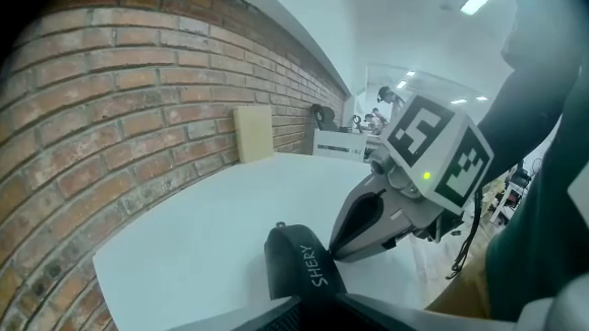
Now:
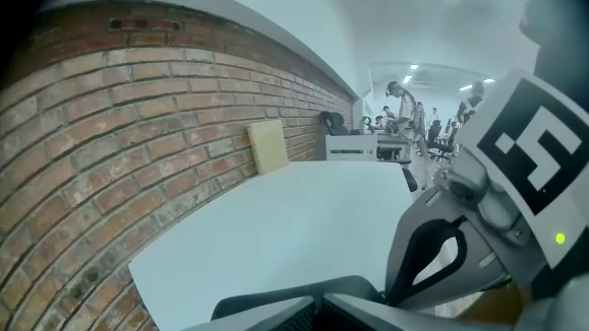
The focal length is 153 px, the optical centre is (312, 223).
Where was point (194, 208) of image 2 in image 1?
[166, 195]
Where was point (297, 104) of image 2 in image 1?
[289, 92]
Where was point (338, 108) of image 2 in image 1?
[330, 102]
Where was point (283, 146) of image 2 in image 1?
[269, 135]
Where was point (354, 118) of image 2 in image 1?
[344, 115]
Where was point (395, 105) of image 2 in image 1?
[385, 109]
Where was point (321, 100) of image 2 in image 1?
[315, 92]
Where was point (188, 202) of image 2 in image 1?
[160, 188]
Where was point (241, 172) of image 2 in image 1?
[221, 158]
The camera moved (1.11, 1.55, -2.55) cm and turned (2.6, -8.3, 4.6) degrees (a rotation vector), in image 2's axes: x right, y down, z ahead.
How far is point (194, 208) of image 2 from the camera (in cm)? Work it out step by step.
Match in image 1: (166, 195)
Lens distortion: too large to triangulate
Estimated depth ≈ 42.3 cm
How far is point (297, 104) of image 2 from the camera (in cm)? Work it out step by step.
Match in image 1: (289, 92)
Lens distortion: too large to triangulate
Estimated depth ≈ 86.2 cm
